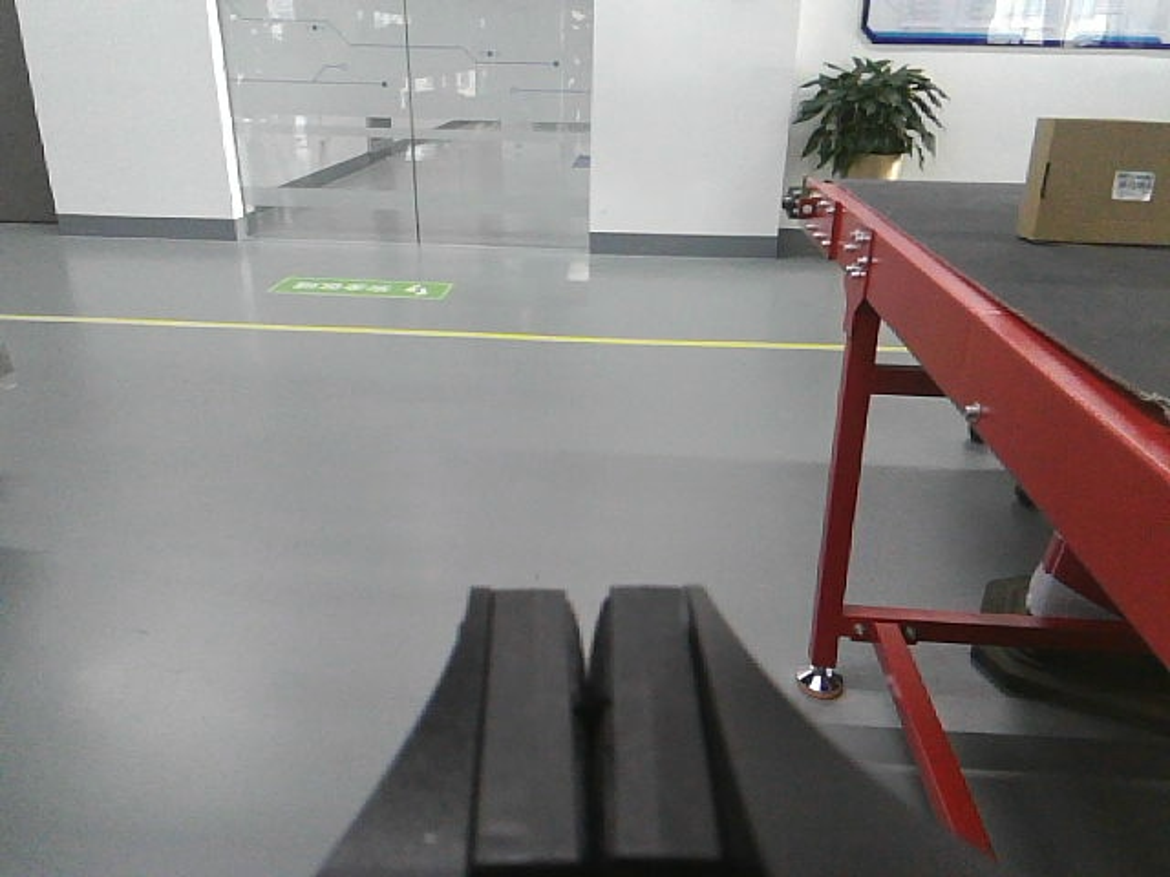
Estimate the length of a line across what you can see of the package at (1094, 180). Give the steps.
Actual size ≈ 15.4 cm
Edge pixels: (1092, 243), (1096, 118)
Apparent size = √((1096 − 1092)² + (243 − 118)²) = 125 px
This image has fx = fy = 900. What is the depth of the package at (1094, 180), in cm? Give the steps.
Distance from the camera = focal length × actual size / apparent size = 900 × 15.4 / 125 = 110.9 cm
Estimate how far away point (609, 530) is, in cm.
194.6
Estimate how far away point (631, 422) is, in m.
2.486
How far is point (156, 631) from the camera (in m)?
1.601
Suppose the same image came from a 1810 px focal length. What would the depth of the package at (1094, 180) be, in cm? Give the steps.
Distance from the camera = focal length × actual size / apparent size = 1810 × 15.4 / 125 = 223.0 cm
